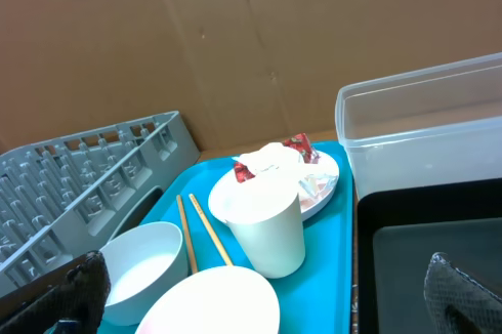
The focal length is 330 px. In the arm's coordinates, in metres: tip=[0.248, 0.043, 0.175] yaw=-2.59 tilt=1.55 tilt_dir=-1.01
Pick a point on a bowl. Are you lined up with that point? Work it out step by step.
Bowl: pixel (221, 301)
Where the gripper would land if it went straight down: below the image
Offset right in the image ≈ -0.093 m
Offset up in the image ≈ 0.146 m
Image right, in the arm's axes = (cos(yaw), sin(yaw)) = (cos(-2.59), sin(-2.59)) = (-0.852, -0.524)
Image up, in the arm's axes = (-sin(yaw), cos(yaw)) = (0.524, -0.852)
Move = offset right · image right + offset up · image up = -0.093 · (-0.852, -0.524) + 0.146 · (0.524, -0.852) = (0.156, -0.076) m
Target = tip + move = (0.248, 0.043) + (0.156, -0.076) = (0.404, -0.033) m
Length of the move = √(0.156² + (-0.076)²) = 0.174 m
Lined up (within 0.02 m)? 0.174 ≥ 0.02, so no
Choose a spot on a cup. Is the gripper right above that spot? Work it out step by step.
Cup: pixel (264, 219)
Where the gripper would land if it went straight down: below the image
Offset right in the image ≈ -0.035 m
Offset up in the image ≈ 0.173 m
Image right, in the arm's axes = (cos(yaw), sin(yaw)) = (cos(-2.59), sin(-2.59)) = (-0.852, -0.524)
Image up, in the arm's axes = (-sin(yaw), cos(yaw)) = (0.524, -0.852)
Move = offset right · image right + offset up · image up = -0.035 · (-0.852, -0.524) + 0.173 · (0.524, -0.852) = (0.120, -0.129) m
Target = tip + move = (0.248, 0.043) + (0.120, -0.129) = (0.368, -0.086) m
Length of the move = √(0.120² + (-0.129)²) = 0.176 m
Lined up (within 0.02 m)? 0.176 ≥ 0.02, so no
